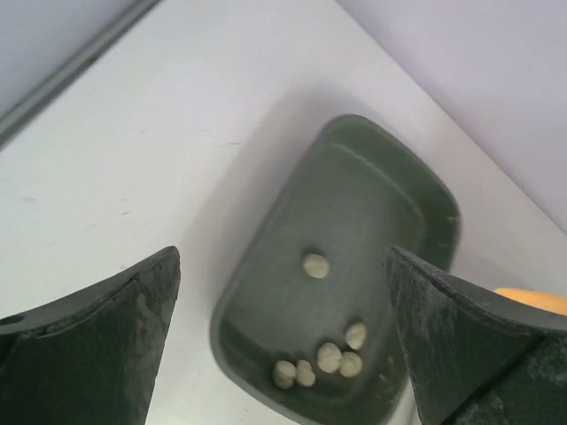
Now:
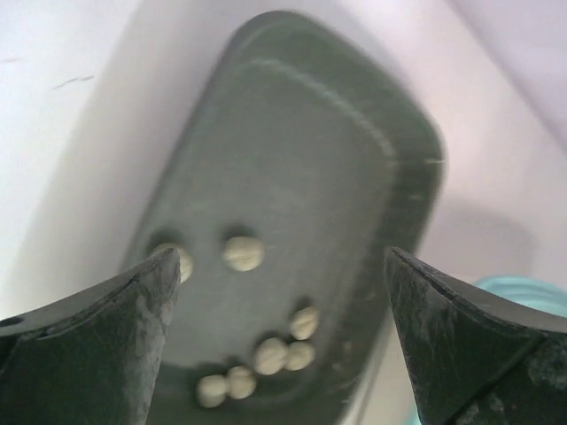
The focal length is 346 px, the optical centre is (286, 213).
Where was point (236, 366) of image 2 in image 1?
[303, 359]
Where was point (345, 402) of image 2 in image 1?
[390, 402]
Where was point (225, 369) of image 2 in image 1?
[295, 360]
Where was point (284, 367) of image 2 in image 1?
[339, 369]
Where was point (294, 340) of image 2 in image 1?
[347, 349]
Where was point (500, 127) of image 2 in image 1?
[508, 211]
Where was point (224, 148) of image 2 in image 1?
[308, 194]
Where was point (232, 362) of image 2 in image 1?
[300, 356]
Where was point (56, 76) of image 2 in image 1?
[223, 140]
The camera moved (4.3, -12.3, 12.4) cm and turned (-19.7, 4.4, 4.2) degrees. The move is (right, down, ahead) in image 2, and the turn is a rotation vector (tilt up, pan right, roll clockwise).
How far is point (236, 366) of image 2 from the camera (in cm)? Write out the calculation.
Match in image 1: (303, 359)
Lens distortion: small
With the camera's turn undone = (303, 359) rotated by (19.7, -4.4, -4.2) degrees = (282, 232)
Disparity in y = 232 - 366 = -134 px
Pixels from centre = 232 - 213 = 19 px
Depth = (focal length * move down - pixels from centre * move ahead) / disparity = (346 * (-12.3) - 19 * 12.4) / (-134) = (-4255.8 - 235.6) / (-134) = -4491.4 / (-134) = 33.5 cm
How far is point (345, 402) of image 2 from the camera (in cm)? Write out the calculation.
Match in image 1: (390, 402)
Lens distortion: small
With the camera's turn undone = (390, 402) rotated by (19.7, -4.4, -4.2) degrees = (360, 260)
Disparity in y = 260 - 402 = -142 px
Pixels from centre = 260 - 213 = 47 px
Depth = (focal length * move down - pixels from centre * move ahead) / disparity = (346 * (-12.3) - 47 * 12.4) / (-142) = (-4255.8 - 582.8) / (-142) = -4838.6 / (-142) = 34.1 cm
